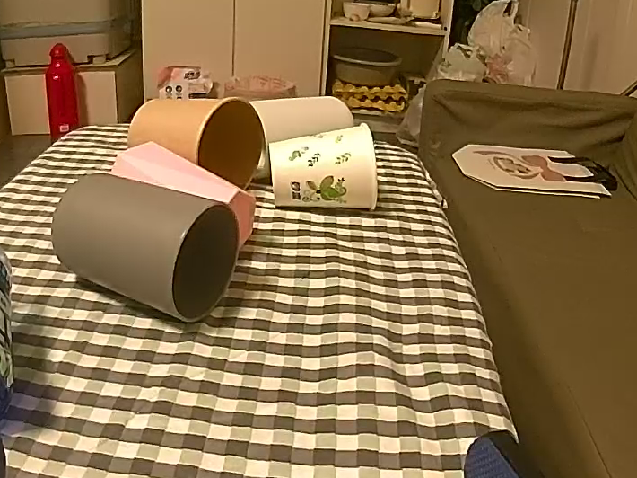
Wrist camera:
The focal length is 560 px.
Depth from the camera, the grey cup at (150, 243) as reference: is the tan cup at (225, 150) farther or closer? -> farther
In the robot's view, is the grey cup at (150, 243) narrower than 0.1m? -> yes
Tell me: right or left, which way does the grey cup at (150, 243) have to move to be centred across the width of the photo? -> right
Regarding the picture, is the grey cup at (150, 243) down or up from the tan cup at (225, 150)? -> down
